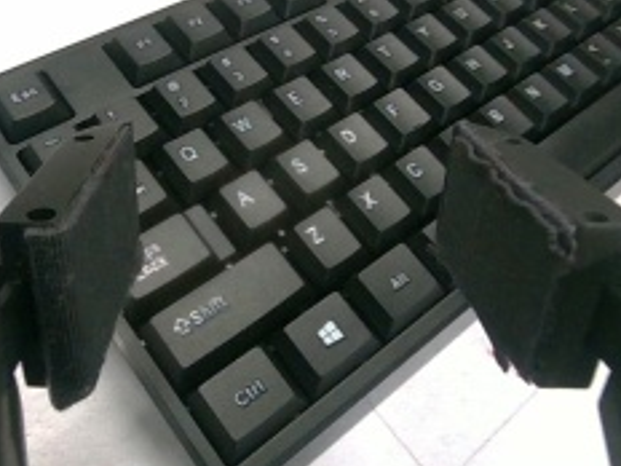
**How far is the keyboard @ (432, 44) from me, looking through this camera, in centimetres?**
Around 19.2 centimetres.

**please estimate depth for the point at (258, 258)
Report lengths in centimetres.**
Around 14.2 centimetres.

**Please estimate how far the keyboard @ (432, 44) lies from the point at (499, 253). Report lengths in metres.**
Around 0.116 metres.

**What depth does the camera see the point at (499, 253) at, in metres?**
Around 0.096 metres.

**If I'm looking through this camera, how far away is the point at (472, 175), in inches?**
Around 4.1 inches.

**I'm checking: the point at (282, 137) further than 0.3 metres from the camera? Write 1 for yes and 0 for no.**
0

